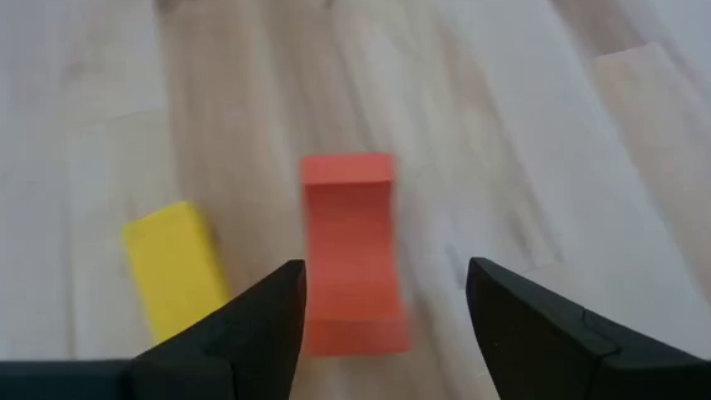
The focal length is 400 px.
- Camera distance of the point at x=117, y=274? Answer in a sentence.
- From the lens, the point at x=117, y=274 is about 14.4 centimetres away.
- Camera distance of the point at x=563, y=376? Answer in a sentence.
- From the lens, the point at x=563, y=376 is about 6.5 centimetres away.
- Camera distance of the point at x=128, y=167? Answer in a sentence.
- From the lens, the point at x=128, y=167 is about 15.7 centimetres away.
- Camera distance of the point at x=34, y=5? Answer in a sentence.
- From the lens, the point at x=34, y=5 is about 18.3 centimetres away.
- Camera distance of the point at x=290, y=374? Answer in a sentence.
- From the lens, the point at x=290, y=374 is about 8.8 centimetres away.
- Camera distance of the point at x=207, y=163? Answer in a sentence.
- From the lens, the point at x=207, y=163 is about 15.8 centimetres away.
